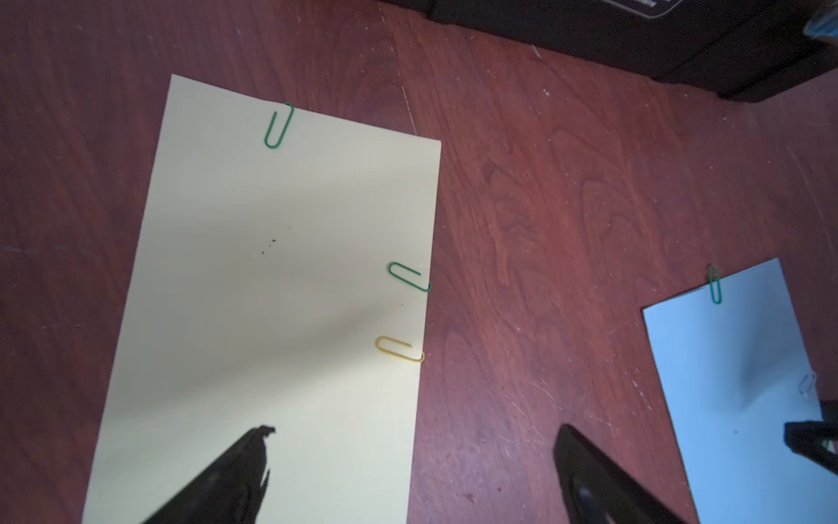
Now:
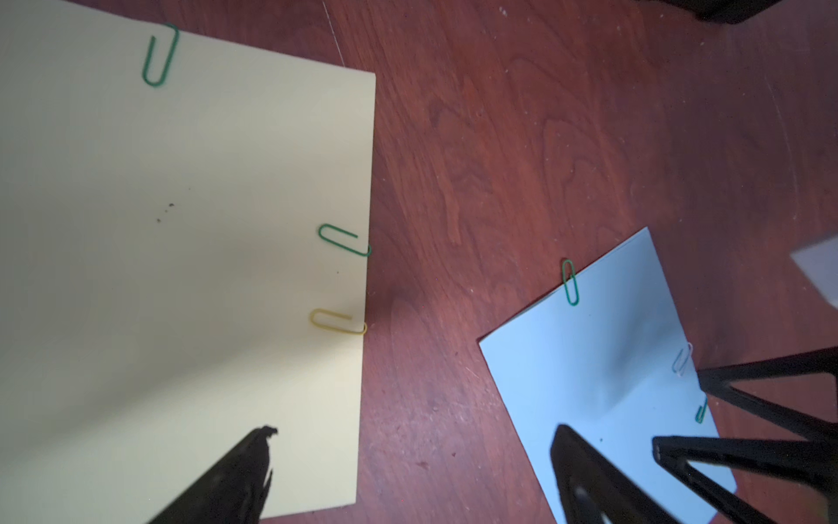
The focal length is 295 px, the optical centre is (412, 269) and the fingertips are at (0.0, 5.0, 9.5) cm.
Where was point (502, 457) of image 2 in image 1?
[546, 497]
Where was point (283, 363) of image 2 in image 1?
[350, 383]
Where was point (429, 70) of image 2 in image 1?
[484, 139]
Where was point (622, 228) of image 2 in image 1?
[658, 279]
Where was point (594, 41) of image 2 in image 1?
[626, 116]
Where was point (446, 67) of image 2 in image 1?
[498, 136]
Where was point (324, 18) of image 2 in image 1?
[402, 98]
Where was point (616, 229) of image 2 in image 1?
[652, 279]
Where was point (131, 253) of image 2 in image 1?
[238, 277]
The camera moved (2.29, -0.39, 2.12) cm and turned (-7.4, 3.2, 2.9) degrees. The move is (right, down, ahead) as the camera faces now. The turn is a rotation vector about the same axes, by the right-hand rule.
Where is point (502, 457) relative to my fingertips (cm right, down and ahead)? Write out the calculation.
In image 1: (546, 497)
Lens distortion: small
With the camera's turn undone = (546, 497) rotated by (7.4, -3.2, -2.9) degrees = (526, 431)
Parallax in y = 431 − 457 = -26 px
Pixels from centre = 431 − 269 = 162 px
Depth = (focal length × move down − pixels from centre × move ahead) / parallax = (295 × (-0.39) − 162 × 2.12) / (-26) = (-115.05 − 343.44) / (-26) = -458.49 / (-26) = 17.6 cm
Right of the camera ≈ 5.4 cm
Down from the camera ≈ 10.5 cm
Offset = (right, down, depth) − fingertips = (5.4, 10.5, 17.6) − (0.0, 5.0, 9.5) = (5.4, 5.5, 8.1) cm
Between the fingers? no
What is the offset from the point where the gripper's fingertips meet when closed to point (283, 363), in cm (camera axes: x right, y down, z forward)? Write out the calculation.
In image 1: (350, 383)
Lens distortion: small
With the camera's turn undone = (350, 383) rotated by (7.4, -3.2, -2.9) degrees = (340, 345)
Parallax in x = 340 − 283 = 57 px
Pixels from centre = 340 − 412 = -72 px
Depth = (focal length × move right − pixels from centre × move ahead) / parallax = (295 × 2.29 − (-72) × 2.12) / 57 = (675.55 − (-152.64)) / 57 = 828.19 / 57 = 14.5 cm
Right of the camera ≈ -6.3 cm
Down from the camera ≈ 4.3 cm
Offset = (right, down, depth) − fingertips = (-6.3, 4.3, 14.5) − (0.0, 5.0, 9.5) = (-6.3, -0.7, 5.0) cm
Between the fingers? no
